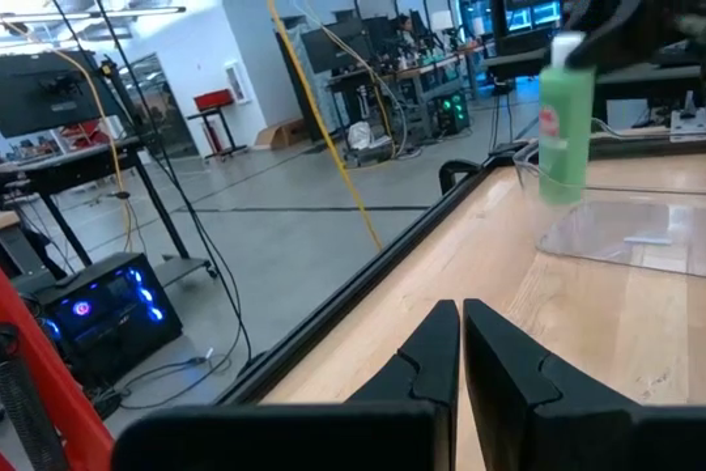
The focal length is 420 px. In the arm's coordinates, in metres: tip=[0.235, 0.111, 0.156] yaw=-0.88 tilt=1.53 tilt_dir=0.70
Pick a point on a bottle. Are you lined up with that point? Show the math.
Bottle: pixel (562, 117)
Where the gripper would land, going straight down: below the image
Offset right in the image ≈ 0.126 m
Offset up in the image ≈ 0.317 m
Image right, in the arm's axes = (cos(yaw), sin(yaw)) = (cos(-0.88), sin(-0.88)) = (0.637, -0.771)
Image up, in the arm's axes = (-sin(yaw), cos(yaw)) = (0.771, 0.637)
Move = offset right × image right + offset up × image up = 0.126 × (0.637, -0.771) + 0.317 × (0.771, 0.637) = (0.325, 0.105) m
New position = tip + move = (0.235, 0.111) + (0.325, 0.105) = (0.560, 0.216) m
Distance to move = √(0.325² + 0.105²) = 0.342 m
Lined up (within 0.02 m)? 0.342 ≥ 0.02, so no
